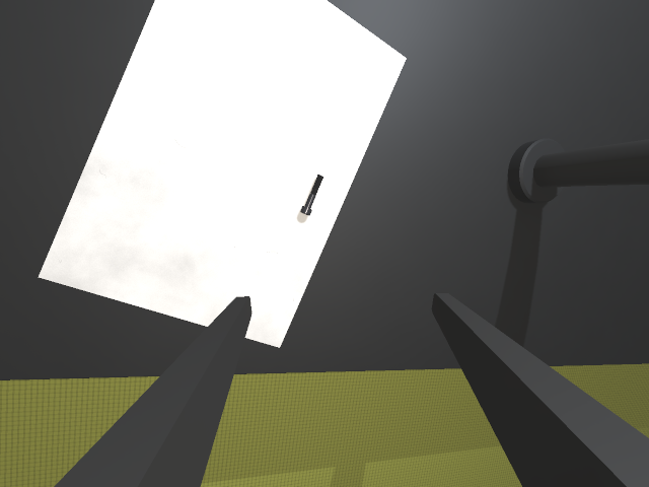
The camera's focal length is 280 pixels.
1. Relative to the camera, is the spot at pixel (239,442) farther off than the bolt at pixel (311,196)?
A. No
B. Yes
B.
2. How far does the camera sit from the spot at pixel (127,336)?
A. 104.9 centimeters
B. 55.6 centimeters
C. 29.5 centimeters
C.
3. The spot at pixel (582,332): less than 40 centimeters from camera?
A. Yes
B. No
B.
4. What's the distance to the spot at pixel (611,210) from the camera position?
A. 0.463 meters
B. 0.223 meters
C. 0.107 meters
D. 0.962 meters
A.
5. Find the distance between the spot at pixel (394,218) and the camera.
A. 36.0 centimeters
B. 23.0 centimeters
A.
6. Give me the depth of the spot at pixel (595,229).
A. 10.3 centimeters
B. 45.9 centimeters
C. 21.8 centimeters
B.
